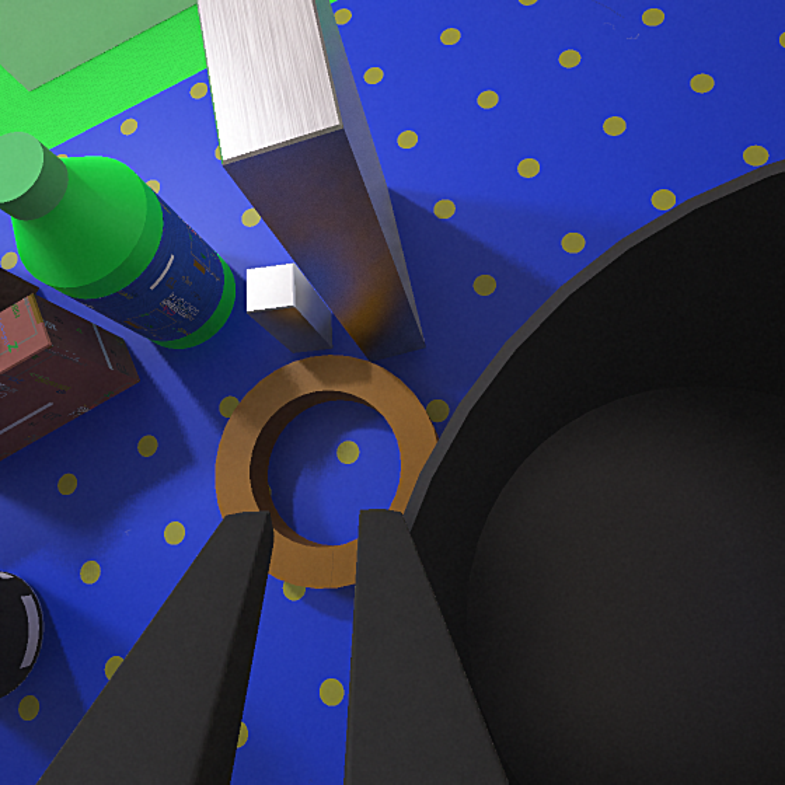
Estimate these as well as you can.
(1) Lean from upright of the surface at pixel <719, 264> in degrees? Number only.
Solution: 3
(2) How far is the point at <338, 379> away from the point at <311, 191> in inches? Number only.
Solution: 5.4
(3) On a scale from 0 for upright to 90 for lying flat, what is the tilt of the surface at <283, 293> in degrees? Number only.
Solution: 90
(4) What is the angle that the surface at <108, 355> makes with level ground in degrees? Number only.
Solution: 90
